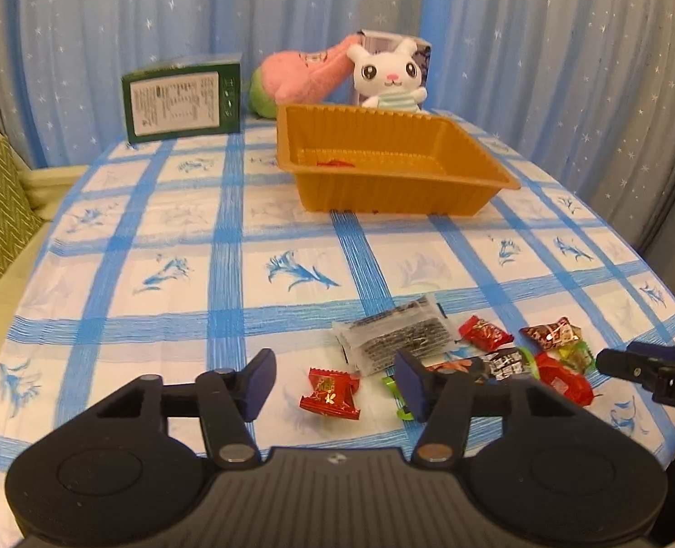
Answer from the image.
Looking through the camera, the spot at pixel x=73, y=350 is about 20 centimeters away.
The estimated depth of the spot at pixel x=137, y=425 from the camera is 6 centimeters.
The spot at pixel x=594, y=165 has a depth from the camera of 90 centimeters.
The spot at pixel x=73, y=350 lies at a distance from the spot at pixel x=543, y=296 of about 43 centimeters.
The camera depth at the spot at pixel x=404, y=175 is 31 centimeters.
From the camera, the spot at pixel x=256, y=294 is more distant than the spot at pixel x=237, y=431 by 20 centimeters.
From the lens, the spot at pixel x=543, y=296 is about 30 centimeters away.
The distance from the spot at pixel x=237, y=431 to the spot at pixel x=594, y=165 is 132 centimeters.
